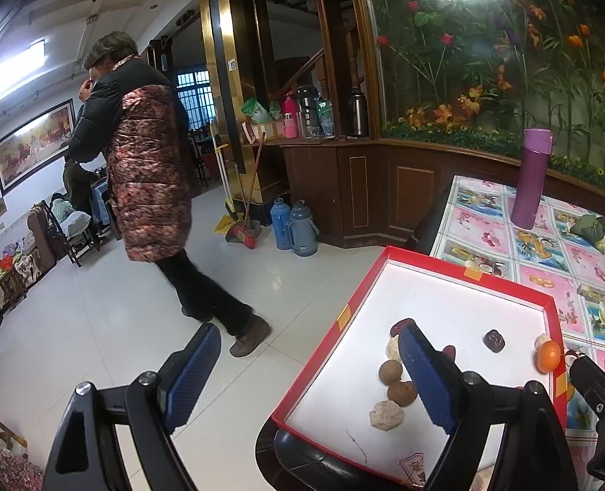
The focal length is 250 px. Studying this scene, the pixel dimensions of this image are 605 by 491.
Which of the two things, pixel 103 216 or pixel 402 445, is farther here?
pixel 103 216

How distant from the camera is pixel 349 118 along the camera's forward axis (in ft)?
4.902

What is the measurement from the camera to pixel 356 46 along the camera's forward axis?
128.6 centimetres

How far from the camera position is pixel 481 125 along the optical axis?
1.020 metres

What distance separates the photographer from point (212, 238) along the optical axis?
222.2 cm

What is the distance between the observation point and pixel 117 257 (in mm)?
2245

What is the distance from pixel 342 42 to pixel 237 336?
1.886 meters

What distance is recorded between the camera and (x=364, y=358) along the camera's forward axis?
226 millimetres

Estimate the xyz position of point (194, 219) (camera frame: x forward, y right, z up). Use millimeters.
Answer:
(2712, -1230, 302)

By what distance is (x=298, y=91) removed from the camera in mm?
1615

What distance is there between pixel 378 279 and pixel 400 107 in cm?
137.9

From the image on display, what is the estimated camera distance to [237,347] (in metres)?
1.130

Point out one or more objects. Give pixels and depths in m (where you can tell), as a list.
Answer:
- dark red date (401, 326)
- pale chunk (392, 348)
- red box (431, 262): 0.306 m

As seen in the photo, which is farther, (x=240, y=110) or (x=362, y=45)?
(x=240, y=110)

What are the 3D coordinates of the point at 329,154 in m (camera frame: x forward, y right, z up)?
(1.456, 0.159, 0.553)

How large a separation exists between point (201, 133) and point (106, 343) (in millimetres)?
3643

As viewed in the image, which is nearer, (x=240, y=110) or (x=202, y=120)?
(x=240, y=110)

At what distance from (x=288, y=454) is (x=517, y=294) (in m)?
0.330
